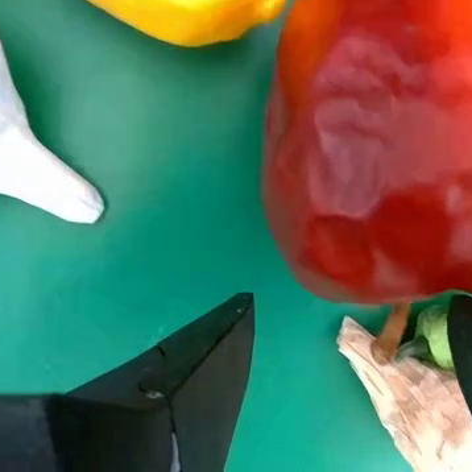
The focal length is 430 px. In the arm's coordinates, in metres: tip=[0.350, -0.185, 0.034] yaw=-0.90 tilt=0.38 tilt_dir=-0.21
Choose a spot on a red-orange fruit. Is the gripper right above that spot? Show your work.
Red-orange fruit: pixel (427, 143)
Going straight down, the gripper lands at: (293, 282)
Offset right in the picture ≈ 0.006 m
Offset up in the picture ≈ 0.040 m
Picture right, in the arm's axes = (cos(yaw), sin(yaw)) = (cos(-0.90), sin(-0.90)) = (0.622, -0.783)
Picture up, in the arm's axes = (-sin(yaw), cos(yaw)) = (0.783, 0.622)
Move = offset right × picture right + offset up × picture up = 0.006 × (0.622, -0.783) + 0.040 × (0.783, 0.622) = (0.035, 0.020) m
New position = tip + move = (0.350, -0.185) + (0.035, 0.020) = (0.385, -0.165) m
Length of the move = √(0.035² + 0.020²) = 0.040 m
Lined up (within 0.02 m)? 0.040 ≥ 0.02, so no
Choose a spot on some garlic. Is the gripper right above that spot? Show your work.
Garlic: pixel (409, 385)
Going straight down, the gripper lands at: (293, 282)
Offset right in the picture ≈ 0.034 m
Offset up in the picture ≈ -0.033 m
Picture right, in the arm's axes = (cos(yaw), sin(yaw)) = (cos(-0.90), sin(-0.90)) = (0.622, -0.783)
Picture up, in the arm's axes = (-sin(yaw), cos(yaw)) = (0.783, 0.622)
Move = offset right × picture right + offset up × picture up = 0.034 × (0.622, -0.783) + (-0.033) × (0.783, 0.622) = (-0.005, -0.047) m
New position = tip + move = (0.350, -0.185) + (-0.005, -0.047) = (0.345, -0.232) m
Length of the move = √((-0.005)² + (-0.047)²) = 0.047 m
Lined up (within 0.02 m)? 0.047 ≥ 0.02, so no
